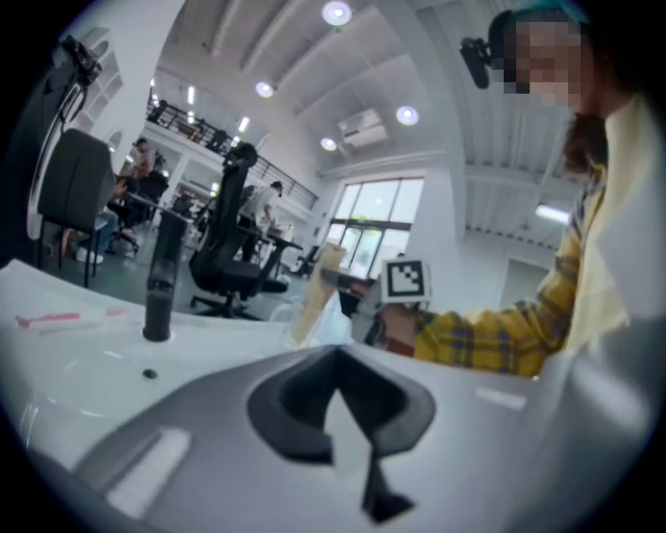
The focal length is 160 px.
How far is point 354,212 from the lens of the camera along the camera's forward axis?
17.841 ft

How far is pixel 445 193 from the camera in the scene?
3283 mm

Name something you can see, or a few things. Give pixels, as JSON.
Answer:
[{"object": "cup", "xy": [325, 322]}]

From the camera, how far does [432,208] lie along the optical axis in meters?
3.459

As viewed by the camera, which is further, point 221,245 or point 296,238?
point 296,238

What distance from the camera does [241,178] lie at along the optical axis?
0.621 m

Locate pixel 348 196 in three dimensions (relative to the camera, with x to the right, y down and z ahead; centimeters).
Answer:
(52.4, -277.4, 587.0)

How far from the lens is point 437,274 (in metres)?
3.065

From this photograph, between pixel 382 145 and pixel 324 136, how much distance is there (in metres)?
2.421

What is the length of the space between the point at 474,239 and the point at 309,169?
20.649ft

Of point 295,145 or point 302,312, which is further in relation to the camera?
point 295,145

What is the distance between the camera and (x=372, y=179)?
5.255m

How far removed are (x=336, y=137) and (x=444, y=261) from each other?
18.816 ft

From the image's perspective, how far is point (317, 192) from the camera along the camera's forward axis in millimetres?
6560

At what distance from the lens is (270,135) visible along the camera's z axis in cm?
452.6

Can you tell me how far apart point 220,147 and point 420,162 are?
6.397 meters

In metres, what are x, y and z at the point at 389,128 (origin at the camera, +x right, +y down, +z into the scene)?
(1.669, -4.201, 3.711)

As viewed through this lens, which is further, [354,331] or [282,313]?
[282,313]
